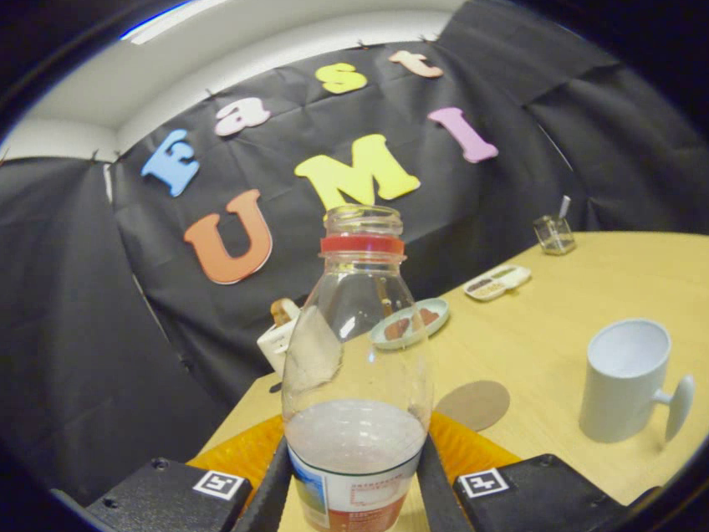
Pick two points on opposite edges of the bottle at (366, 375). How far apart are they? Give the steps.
Actual span ≈ 5.2 cm
Edges: (283, 375), (428, 375)
Span in pixels = 428 - 283 = 145 px
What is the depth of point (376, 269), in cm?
9.3
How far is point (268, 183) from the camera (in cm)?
80.8
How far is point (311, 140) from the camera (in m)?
0.790
